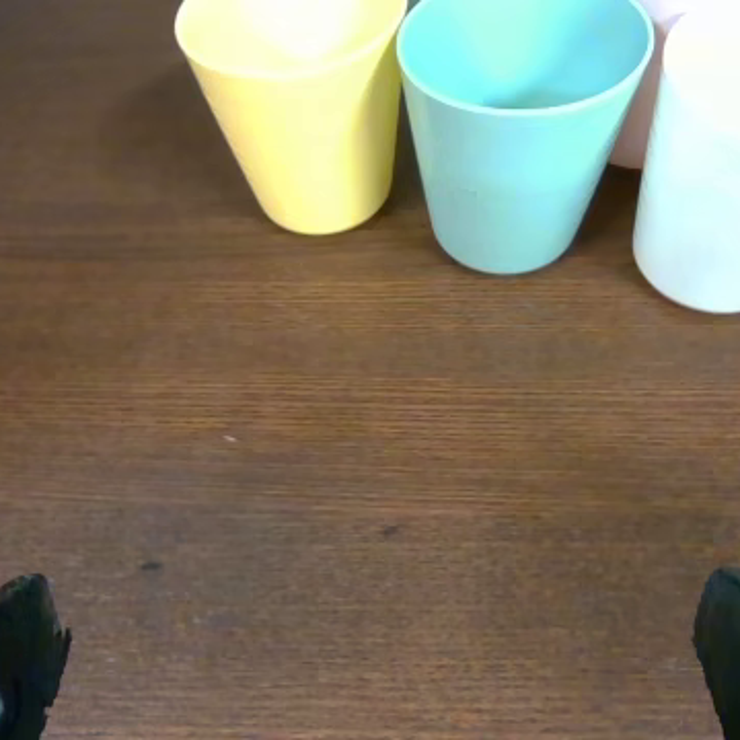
[request] Please say whether the teal cup at (523, 68) lies to the right of the robot's hand. Reply YES or NO.
[reply] YES
[request] Please give the horizontal and the vertical move that line up the jaws with the yellow cup at (317, 140). I need it in m.
[reply] 0.024 meters to the left; 0.043 meters up
[request] What vertical offset, in the gripper frame, lies between the teal cup at (523, 68) and the gripper's approach axis, in m?
[reply] 0.065 meters up
